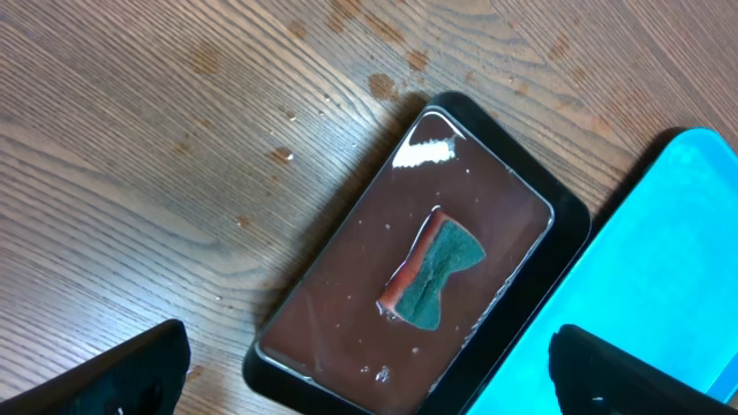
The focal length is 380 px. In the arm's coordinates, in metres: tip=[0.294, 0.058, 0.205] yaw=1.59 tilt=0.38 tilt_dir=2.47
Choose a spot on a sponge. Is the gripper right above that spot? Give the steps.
Sponge: at (446, 251)
Spot straight below the gripper: (302, 206)
Error right in the image ~ 0.114 m
Error up in the image ~ -0.036 m
Image right, in the arm's axes = (cos(yaw), sin(yaw)) = (cos(1.59), sin(1.59)) = (-0.019, 1.000)
Image up, in the arm's axes = (-sin(yaw), cos(yaw)) = (-1.000, -0.019)
Move = error right * image right + error up * image up = 0.114 * (-0.019, 1.000) + (-0.036) * (-1.000, -0.019) = (0.034, 0.115) m
New position = tip + move = (0.294, 0.058) + (0.034, 0.115) = (0.328, 0.173) m
Distance to move = sqrt(0.034**2 + 0.115**2) = 0.120 m
Lined up (within 0.02 m)? 0.120 >= 0.02, so no
